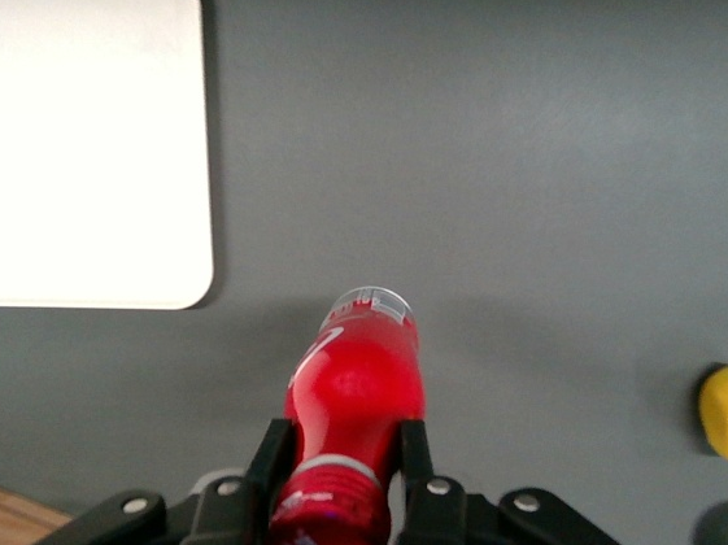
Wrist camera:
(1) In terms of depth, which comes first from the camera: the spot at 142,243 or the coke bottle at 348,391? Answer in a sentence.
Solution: Measured from the camera, the closer of the spot at 142,243 and the coke bottle at 348,391 is the coke bottle at 348,391.
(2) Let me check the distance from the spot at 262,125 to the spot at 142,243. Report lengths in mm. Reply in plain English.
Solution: Straight-line distance, the spot at 262,125 to the spot at 142,243: 139 mm.
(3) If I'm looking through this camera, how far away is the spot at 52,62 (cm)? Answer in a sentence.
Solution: The depth of the spot at 52,62 is 39.2 cm.
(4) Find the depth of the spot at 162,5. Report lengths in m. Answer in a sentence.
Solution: In this image, the depth of the spot at 162,5 is roughly 0.381 m.
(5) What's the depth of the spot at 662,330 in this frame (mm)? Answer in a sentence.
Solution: The range from the camera to the spot at 662,330 is 406 mm.
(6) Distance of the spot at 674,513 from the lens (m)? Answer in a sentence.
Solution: In this image, the depth of the spot at 674,513 is roughly 0.432 m.
